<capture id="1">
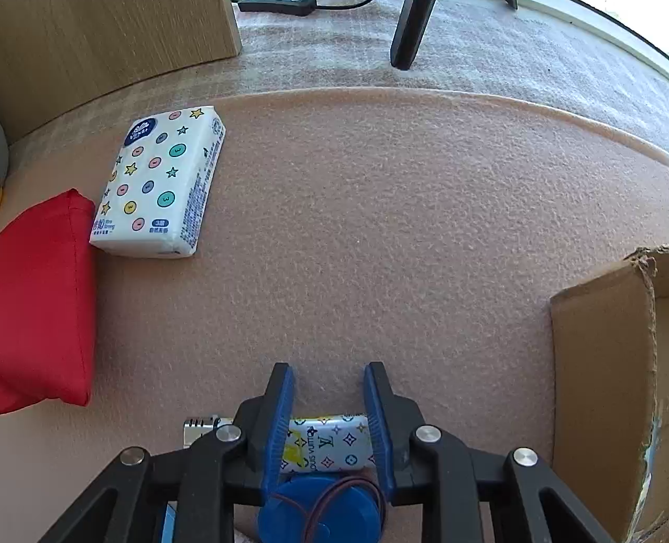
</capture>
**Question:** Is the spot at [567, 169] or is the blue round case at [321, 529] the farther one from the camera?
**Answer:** The more distant is the spot at [567, 169].

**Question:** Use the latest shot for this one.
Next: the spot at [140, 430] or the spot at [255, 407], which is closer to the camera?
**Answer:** The spot at [255, 407] is closer to the camera.

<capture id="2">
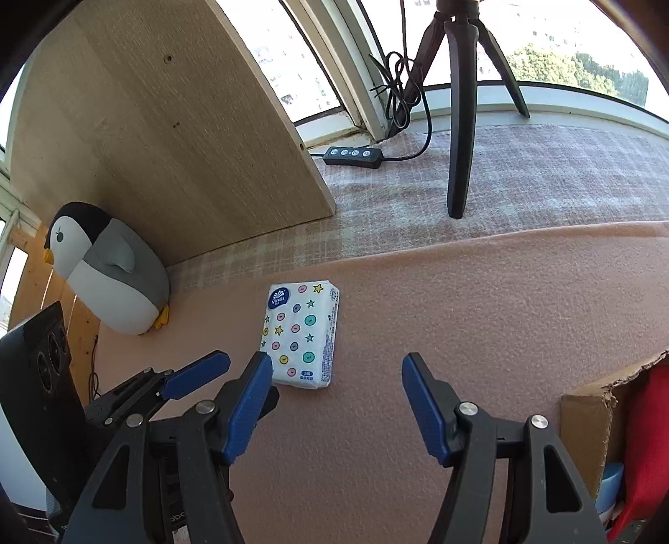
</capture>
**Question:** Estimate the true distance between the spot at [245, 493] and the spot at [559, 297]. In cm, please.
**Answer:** My estimate is 30.0 cm.

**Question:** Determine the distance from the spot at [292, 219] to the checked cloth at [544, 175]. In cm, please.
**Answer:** Roughly 24.9 cm.

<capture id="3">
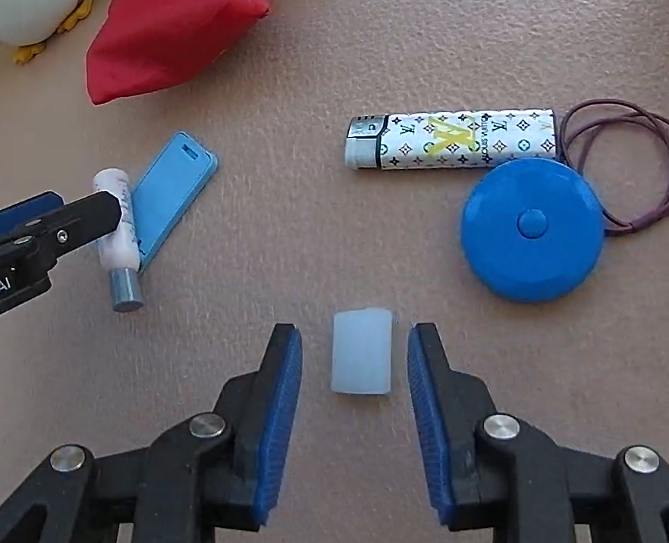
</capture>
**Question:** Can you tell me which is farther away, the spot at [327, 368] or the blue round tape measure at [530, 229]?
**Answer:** Probably the spot at [327, 368].

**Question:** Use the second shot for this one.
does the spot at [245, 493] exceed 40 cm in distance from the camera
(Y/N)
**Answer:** N.

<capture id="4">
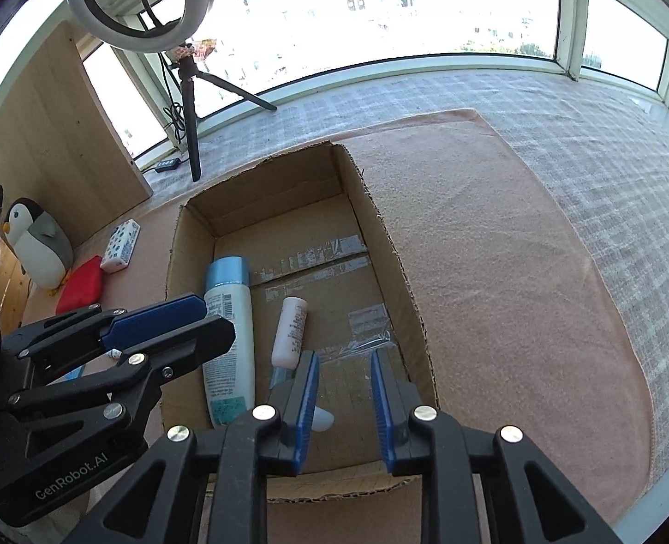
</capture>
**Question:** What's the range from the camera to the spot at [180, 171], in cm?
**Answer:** Looks like 42.6 cm.

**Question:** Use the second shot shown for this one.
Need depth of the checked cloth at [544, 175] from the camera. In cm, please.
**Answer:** Somewhere near 16.3 cm.

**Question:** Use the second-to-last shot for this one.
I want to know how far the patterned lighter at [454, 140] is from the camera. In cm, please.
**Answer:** The depth is 16.3 cm.

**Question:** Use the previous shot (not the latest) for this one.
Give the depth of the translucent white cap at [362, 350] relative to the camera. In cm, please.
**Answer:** Approximately 16.6 cm.

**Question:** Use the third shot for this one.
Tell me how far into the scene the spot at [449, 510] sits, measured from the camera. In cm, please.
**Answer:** Around 7.0 cm.

